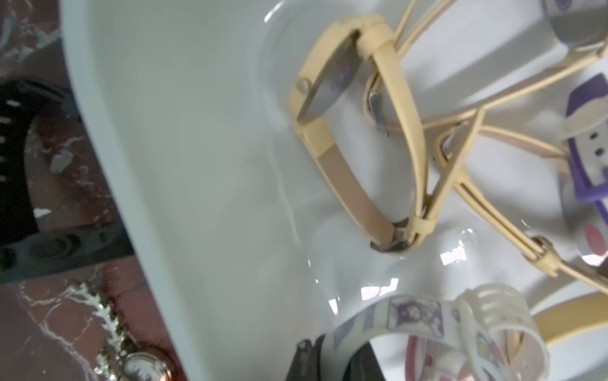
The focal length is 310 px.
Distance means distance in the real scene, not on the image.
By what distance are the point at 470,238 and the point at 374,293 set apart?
44 mm

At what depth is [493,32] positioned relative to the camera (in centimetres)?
9.7

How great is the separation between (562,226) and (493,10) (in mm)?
80

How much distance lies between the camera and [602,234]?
3.79 inches

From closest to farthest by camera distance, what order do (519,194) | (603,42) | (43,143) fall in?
(603,42) → (519,194) → (43,143)

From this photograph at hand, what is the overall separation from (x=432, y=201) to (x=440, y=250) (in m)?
0.031

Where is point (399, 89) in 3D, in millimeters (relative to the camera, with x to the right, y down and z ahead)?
(28, -27, 85)

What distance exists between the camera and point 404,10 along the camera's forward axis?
10.1 cm

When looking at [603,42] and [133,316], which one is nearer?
[603,42]

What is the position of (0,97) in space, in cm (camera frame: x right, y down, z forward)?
(-11.4, -3.3, 12.7)

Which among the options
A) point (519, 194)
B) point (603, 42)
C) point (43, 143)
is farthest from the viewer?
point (43, 143)

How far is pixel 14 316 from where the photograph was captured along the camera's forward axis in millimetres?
167

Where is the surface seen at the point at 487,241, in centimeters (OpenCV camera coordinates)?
(7.3, 1.9, 11.6)

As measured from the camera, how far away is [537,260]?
0.335 ft

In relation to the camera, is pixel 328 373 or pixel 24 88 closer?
pixel 328 373

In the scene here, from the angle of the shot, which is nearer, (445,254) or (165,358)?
(445,254)

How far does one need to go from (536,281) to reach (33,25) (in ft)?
0.749

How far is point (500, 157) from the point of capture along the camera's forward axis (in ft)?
0.351

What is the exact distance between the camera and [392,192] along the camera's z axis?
118 mm

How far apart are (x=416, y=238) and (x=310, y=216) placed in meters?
0.044

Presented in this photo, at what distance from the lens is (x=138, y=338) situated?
15.8 cm

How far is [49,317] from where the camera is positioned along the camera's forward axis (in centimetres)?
16.4

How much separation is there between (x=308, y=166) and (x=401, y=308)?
61 mm
